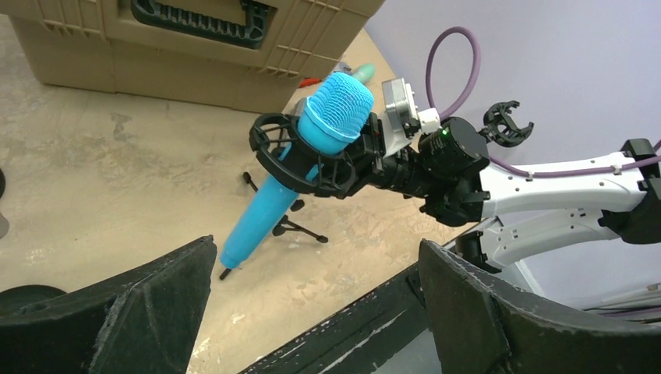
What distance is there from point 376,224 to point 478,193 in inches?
12.59

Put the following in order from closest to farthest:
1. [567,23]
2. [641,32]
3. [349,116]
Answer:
1. [349,116]
2. [641,32]
3. [567,23]

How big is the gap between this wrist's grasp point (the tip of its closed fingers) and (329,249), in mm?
497

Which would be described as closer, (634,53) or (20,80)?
(20,80)

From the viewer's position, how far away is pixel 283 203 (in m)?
0.299

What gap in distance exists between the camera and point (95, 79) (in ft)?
1.752

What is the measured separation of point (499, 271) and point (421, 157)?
1.142ft

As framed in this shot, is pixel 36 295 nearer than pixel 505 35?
Yes

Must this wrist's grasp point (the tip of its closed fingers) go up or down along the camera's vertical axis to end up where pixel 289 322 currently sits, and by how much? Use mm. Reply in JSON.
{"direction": "down", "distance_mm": 190}

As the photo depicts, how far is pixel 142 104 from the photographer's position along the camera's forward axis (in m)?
0.592

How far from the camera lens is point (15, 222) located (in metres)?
0.435

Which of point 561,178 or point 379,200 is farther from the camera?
point 379,200

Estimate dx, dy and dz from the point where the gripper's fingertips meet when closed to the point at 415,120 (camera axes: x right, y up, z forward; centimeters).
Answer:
(8.4, 9.1, 17.1)

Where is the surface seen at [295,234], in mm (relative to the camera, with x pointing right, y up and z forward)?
(-75, -83, 617)

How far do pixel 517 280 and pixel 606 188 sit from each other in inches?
20.55

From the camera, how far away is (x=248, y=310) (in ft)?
1.709

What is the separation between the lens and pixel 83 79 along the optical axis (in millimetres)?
529

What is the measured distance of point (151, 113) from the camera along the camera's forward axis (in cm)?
59.3

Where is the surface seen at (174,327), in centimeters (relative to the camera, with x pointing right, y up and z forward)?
(-5.2, -4.4, 10.7)

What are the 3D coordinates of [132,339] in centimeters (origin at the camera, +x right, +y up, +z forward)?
(-5.1, -3.8, 8.4)

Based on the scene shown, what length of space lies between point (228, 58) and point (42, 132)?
30.8 cm

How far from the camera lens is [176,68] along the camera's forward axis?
54.1 cm

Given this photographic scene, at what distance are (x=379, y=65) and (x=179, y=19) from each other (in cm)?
75.5

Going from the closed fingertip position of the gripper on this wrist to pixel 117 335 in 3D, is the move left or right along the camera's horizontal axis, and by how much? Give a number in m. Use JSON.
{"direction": "left", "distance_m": 0.043}

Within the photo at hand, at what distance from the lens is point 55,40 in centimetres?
45.6

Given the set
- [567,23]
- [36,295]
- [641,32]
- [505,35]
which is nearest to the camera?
[36,295]

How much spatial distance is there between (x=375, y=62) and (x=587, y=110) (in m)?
0.558
